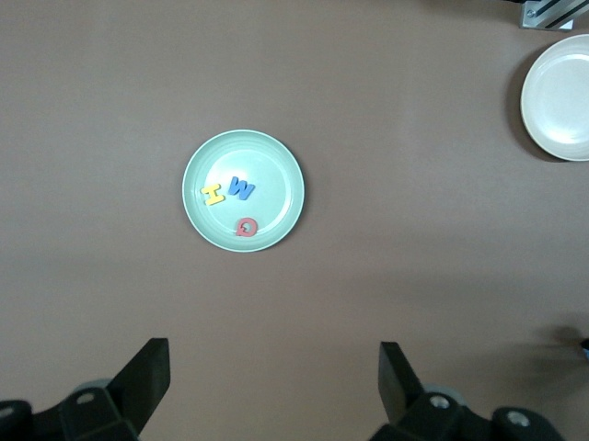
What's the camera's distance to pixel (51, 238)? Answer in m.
The camera sees pixel (51, 238) at a depth of 0.618 m.

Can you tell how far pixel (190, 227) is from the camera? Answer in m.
From the viewpoint of this photo, pixel (190, 227) is 0.615 m away.

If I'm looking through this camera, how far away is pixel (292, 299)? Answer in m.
Pixel (292, 299) appears at a camera distance of 0.626 m.

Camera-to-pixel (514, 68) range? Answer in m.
Pixel (514, 68) is at a depth of 0.590 m.

